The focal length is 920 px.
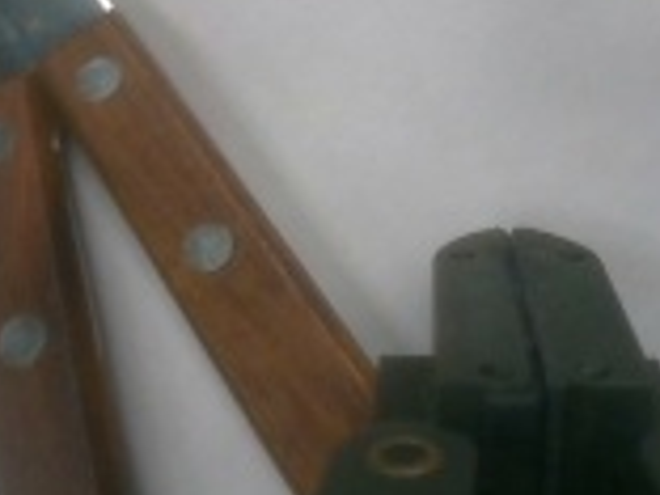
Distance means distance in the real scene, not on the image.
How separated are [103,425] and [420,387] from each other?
38 millimetres

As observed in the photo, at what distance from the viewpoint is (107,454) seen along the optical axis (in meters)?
0.103

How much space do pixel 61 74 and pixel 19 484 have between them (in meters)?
0.046

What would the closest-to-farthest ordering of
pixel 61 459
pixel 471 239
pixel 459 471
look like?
pixel 459 471 < pixel 61 459 < pixel 471 239

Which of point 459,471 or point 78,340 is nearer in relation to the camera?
point 459,471

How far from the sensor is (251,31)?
131mm

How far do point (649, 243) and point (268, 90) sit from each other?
0.179 ft

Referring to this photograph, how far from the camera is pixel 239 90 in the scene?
0.128m

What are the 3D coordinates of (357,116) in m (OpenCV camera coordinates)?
(0.004, -0.018, 0.124)

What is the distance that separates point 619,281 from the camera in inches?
4.34

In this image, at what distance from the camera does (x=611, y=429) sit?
72mm

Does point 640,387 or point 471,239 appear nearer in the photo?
point 640,387

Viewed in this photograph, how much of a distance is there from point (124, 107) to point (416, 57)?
4.1 centimetres

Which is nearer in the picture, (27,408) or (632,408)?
(632,408)

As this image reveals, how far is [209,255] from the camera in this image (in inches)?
3.81

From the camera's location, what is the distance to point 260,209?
0.119m

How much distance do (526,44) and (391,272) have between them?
1.42 inches

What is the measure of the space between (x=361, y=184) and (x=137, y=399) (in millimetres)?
39

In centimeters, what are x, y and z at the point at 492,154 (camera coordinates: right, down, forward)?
(2.1, -1.2, 11.8)

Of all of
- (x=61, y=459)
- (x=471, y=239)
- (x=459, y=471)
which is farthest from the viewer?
(x=471, y=239)

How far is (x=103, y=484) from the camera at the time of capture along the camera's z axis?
0.093 meters

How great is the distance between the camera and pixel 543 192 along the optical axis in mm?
115

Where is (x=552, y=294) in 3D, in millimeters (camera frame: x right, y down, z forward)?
(21, 4, 85)
